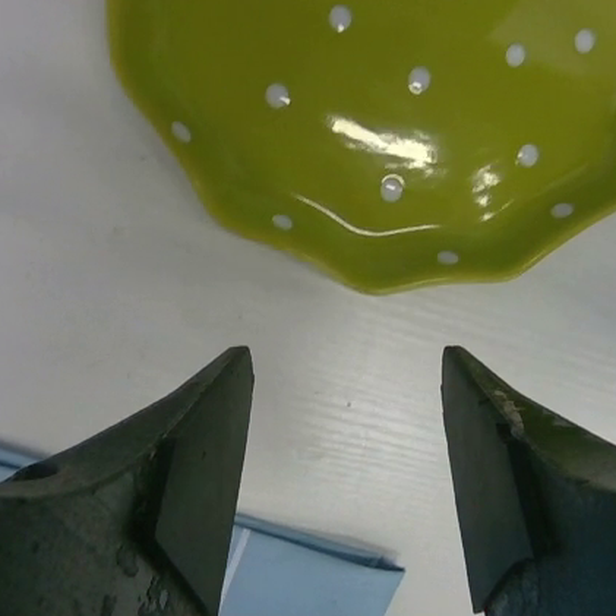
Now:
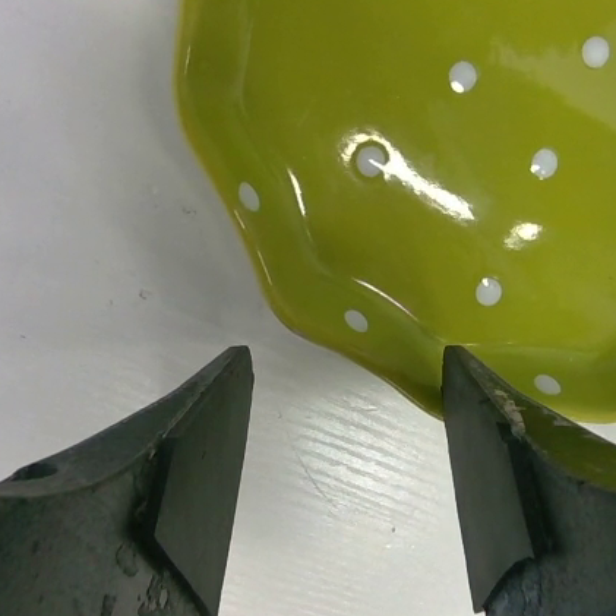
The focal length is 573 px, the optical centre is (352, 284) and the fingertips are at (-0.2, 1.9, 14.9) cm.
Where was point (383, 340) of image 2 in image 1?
[306, 238]
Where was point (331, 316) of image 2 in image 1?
[261, 221]
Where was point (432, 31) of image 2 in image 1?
out of view
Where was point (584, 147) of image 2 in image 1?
[451, 62]
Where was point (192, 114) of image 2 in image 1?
[128, 76]
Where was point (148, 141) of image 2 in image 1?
[103, 108]
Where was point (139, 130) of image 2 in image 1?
[95, 100]
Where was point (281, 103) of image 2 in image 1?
[198, 62]
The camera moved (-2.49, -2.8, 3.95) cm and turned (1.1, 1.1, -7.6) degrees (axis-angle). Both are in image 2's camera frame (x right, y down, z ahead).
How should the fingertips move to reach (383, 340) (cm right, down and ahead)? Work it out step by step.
In image 1: (306, 238)
Lens distortion: small
With the camera's turn undone = (306, 238) rotated by (-1.1, -1.1, 7.6) degrees = (301, 243)
Parallax in y = 243 - 340 = -97 px
Pixels from centre = 243 - 284 = -41 px
Depth = (focal length * move down - pixels from centre * move ahead) / parallax = (573 * (-2.8) - (-41) * 3.95) / (-97) = (-1604.4 - (-161.95)) / (-97) = -1442.45 / (-97) = 14.9 cm
Right of the camera = (x - centre x) * depth / focal length = (383 - 352) * 14.9 / 573 = 0.8 cm
Down from the camera = (y - centre y) * depth / focal length = (340 - 284) * 14.9 / 573 = 1.5 cm
Offset = (right, down, depth) - fingertips = (0.8, 1.5, 14.9) - (-0.2, 1.9, 14.9) = (1.0, -0.4, 0.0) cm
Would the fingertips close on that exact spot? yes
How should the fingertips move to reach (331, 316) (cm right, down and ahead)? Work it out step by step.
In image 1: (261, 221)
Lens distortion: small
With the camera's turn undone = (261, 221) rotated by (-1.1, -1.1, 7.6) degrees = (258, 220)
Parallax in y = 220 - 316 = -96 px
Pixels from centre = 220 - 284 = -64 px
Depth = (focal length * move down - pixels from centre * move ahead) / parallax = (573 * (-2.8) - (-64) * 3.95) / (-96) = (-1604.4 - (-252.8)) / (-96) = -1351.6 / (-96) = 14.1 cm
Right of the camera = (x - centre x) * depth / focal length = (331 - 352) * 14.1 / 573 = -0.5 cm
Down from the camera = (y - centre y) * depth / focal length = (316 - 284) * 14.1 / 573 = 0.8 cm
Offset = (right, down, depth) - fingertips = (-0.5, 0.8, 14.1) - (-0.2, 1.9, 14.9) = (-0.3, -1.1, -0.8) cm
Would the fingertips close on that exact spot? maybe
